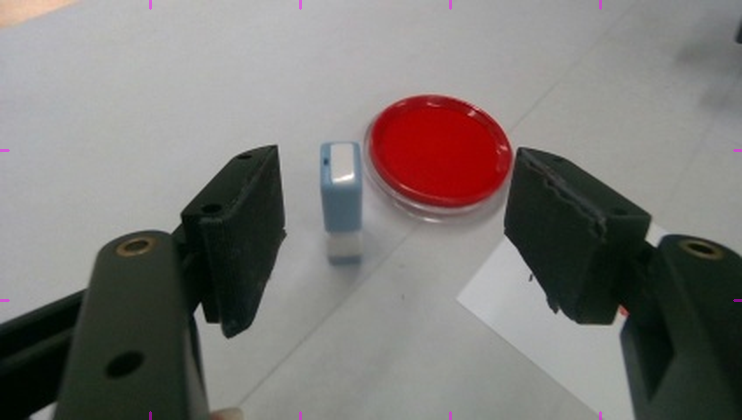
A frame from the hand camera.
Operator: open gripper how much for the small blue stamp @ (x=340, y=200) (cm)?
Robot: 1.5
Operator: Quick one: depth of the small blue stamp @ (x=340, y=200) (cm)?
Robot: 15.1
